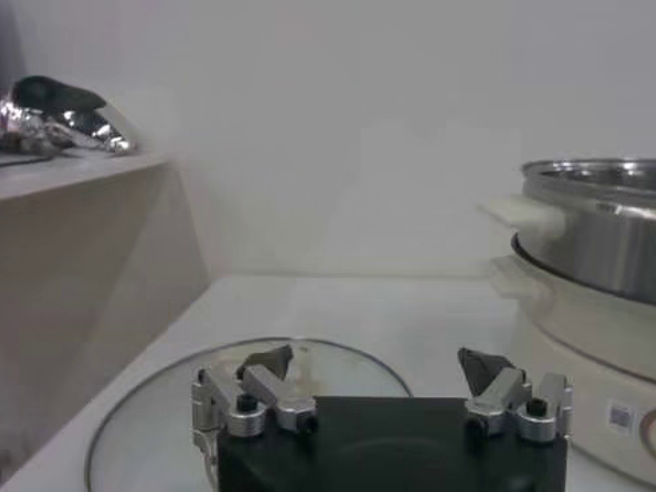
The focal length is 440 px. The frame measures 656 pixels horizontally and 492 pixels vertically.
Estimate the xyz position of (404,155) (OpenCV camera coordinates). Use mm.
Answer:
(122, -143, 693)

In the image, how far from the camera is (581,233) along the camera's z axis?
302 millimetres

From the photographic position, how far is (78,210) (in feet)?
2.636

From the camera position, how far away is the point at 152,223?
792mm

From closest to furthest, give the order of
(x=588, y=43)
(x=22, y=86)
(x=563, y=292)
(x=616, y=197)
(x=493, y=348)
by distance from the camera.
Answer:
(x=616, y=197), (x=563, y=292), (x=493, y=348), (x=588, y=43), (x=22, y=86)

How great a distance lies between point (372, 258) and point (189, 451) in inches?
17.49

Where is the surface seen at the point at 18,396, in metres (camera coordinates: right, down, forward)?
(-0.632, 0.308, 0.944)

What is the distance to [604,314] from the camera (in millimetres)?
294

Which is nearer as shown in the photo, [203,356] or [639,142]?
[203,356]

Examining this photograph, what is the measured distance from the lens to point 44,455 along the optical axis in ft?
1.245

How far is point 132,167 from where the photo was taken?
64.2cm

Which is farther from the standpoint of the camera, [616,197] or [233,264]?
[233,264]

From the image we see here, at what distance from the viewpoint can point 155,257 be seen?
81.1 cm

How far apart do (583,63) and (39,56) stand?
84.1cm

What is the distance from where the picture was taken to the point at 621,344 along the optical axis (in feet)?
0.941

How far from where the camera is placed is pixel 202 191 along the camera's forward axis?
0.760 meters

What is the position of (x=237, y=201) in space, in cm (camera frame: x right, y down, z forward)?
(-15.1, -7.5, 75.6)

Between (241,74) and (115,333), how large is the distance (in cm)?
53.8

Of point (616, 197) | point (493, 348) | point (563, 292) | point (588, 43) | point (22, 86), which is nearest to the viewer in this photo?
point (616, 197)

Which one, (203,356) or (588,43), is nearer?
(203,356)

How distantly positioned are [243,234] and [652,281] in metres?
0.619

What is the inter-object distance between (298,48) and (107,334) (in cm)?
63.2

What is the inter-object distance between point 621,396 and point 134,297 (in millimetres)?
786
